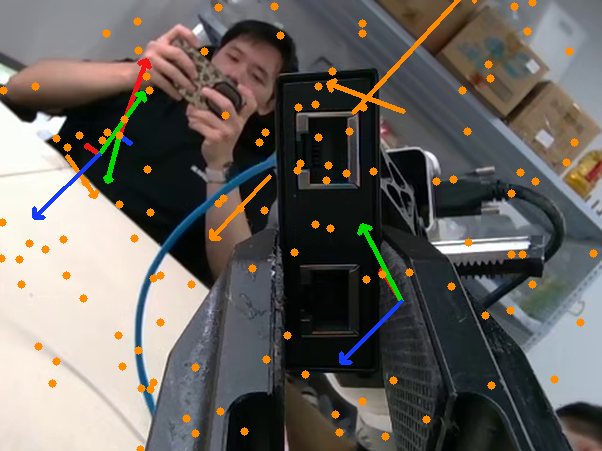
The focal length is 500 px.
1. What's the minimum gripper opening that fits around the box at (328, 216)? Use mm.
19
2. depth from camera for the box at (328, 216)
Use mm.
93
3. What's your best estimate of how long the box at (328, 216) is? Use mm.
57
